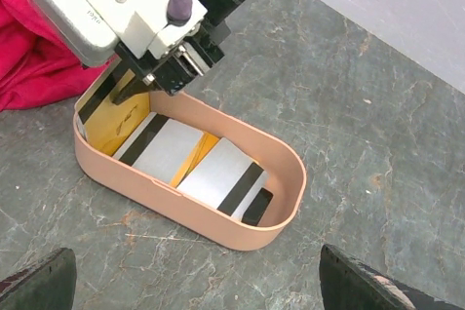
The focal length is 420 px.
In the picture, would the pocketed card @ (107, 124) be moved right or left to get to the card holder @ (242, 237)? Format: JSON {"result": "right"}
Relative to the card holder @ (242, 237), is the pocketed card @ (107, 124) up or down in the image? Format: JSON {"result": "up"}
